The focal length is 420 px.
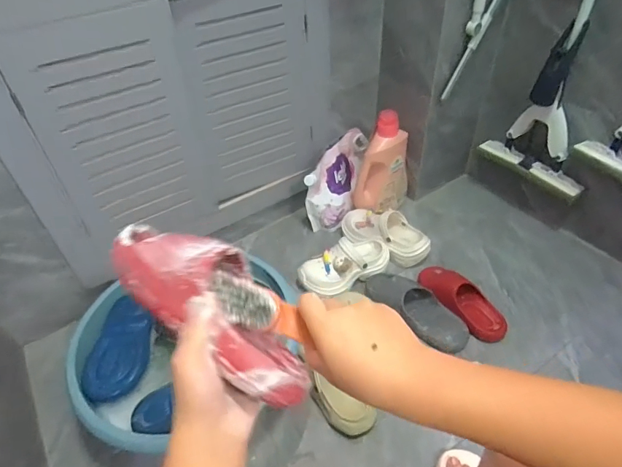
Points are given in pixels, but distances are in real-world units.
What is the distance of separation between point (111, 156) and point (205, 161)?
8.98 inches

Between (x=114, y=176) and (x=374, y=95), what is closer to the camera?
(x=114, y=176)

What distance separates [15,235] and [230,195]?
0.503 m

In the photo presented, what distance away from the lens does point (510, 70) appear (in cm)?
117.4

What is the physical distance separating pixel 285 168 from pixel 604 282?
92.8 cm

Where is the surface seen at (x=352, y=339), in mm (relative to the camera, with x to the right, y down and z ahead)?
(33, 85, 341)

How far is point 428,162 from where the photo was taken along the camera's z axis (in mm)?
1287

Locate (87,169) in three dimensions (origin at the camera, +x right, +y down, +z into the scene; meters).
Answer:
(-0.470, -0.135, 0.892)

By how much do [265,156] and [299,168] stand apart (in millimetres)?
125

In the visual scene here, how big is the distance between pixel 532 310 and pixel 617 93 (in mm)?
563

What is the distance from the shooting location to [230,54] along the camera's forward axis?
981mm

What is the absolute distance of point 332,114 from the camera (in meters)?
1.236

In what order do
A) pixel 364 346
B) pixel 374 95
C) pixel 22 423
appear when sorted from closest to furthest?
pixel 364 346 → pixel 22 423 → pixel 374 95

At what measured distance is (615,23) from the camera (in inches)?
39.59

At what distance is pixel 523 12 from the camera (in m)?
1.103

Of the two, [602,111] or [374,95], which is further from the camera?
[374,95]

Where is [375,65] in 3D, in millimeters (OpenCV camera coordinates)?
(188, -492, 1238)

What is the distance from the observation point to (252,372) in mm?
332

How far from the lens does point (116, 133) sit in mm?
894

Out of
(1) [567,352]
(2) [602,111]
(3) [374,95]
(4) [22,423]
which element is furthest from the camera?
(3) [374,95]

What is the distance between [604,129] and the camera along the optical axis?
1077mm

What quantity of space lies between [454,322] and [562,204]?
1.742 ft

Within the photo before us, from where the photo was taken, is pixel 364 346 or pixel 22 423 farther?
pixel 22 423
